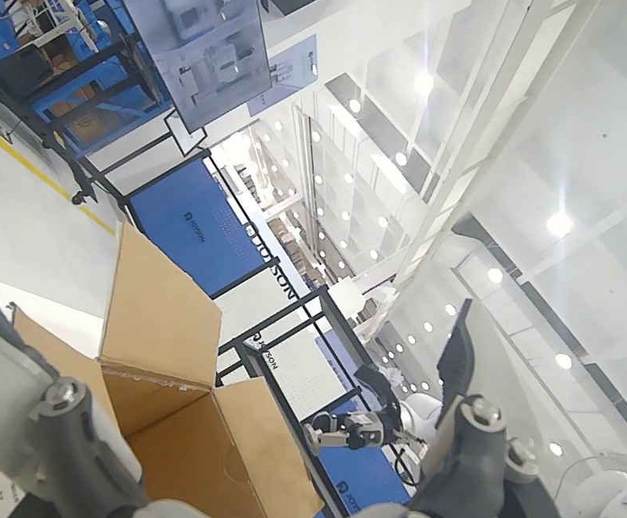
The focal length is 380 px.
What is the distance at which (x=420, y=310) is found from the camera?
23.314ft

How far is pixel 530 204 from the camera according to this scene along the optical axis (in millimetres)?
5372

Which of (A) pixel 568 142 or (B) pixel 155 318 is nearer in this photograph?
(B) pixel 155 318

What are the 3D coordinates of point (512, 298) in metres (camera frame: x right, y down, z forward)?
(3.126, 0.620, 6.150)

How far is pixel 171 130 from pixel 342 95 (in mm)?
3237

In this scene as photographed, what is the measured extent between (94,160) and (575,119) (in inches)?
199.41

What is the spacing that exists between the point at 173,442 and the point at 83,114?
119.01 inches

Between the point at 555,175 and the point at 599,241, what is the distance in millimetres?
963

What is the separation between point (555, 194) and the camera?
501.4cm

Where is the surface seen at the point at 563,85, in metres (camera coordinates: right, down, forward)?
(2.758, -1.917, 4.429)

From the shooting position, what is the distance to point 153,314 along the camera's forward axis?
1.149ft

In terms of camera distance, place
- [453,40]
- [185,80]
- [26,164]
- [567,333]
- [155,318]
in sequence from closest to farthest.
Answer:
[155,318] < [26,164] < [185,80] < [453,40] < [567,333]

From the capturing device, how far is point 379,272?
22.084ft

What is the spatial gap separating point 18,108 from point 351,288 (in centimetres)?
519.5

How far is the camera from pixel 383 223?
6886 millimetres

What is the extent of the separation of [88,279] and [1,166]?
0.784 m

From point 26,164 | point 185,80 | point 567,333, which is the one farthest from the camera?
point 567,333

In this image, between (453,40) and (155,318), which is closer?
(155,318)

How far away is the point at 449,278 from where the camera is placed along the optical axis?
6960mm

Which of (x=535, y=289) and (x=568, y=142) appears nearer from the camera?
(x=568, y=142)

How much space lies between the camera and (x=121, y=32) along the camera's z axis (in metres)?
2.536

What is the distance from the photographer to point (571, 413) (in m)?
5.710

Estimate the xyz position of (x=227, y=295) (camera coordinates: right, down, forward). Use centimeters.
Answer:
(-79.6, 33.4, 346.1)
